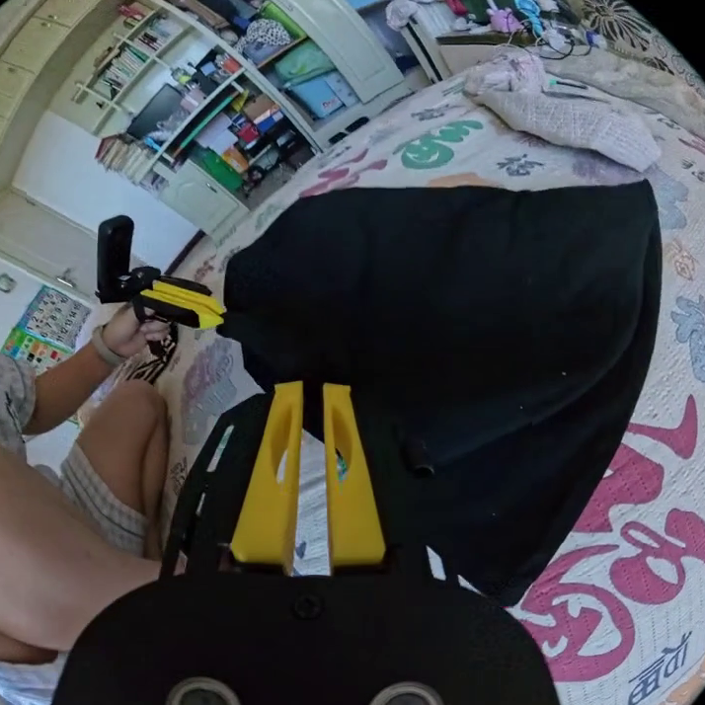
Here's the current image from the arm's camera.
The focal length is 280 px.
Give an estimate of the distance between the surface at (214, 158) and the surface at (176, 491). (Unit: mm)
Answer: 2221
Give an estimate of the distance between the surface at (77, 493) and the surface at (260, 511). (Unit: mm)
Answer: 483
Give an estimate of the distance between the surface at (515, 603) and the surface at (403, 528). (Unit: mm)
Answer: 156
